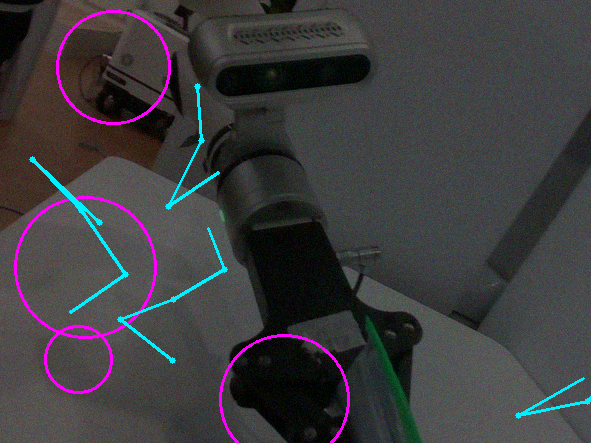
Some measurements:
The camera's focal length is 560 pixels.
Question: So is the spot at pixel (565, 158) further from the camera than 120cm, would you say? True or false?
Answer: false

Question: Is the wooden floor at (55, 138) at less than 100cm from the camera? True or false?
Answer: false

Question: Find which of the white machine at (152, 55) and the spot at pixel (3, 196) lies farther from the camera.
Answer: white machine at (152, 55)

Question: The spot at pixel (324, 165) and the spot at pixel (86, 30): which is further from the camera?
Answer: spot at pixel (86, 30)

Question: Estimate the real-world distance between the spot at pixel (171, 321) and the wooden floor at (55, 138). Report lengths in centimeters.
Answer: 280.4

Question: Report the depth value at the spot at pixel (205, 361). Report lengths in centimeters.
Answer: 39.2

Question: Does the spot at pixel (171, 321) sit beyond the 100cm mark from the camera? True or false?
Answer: false

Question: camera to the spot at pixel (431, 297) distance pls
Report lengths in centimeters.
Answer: 79.3

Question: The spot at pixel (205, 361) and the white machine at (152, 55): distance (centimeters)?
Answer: 361.7

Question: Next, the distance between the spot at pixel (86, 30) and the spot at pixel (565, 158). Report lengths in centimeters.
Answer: 436.8

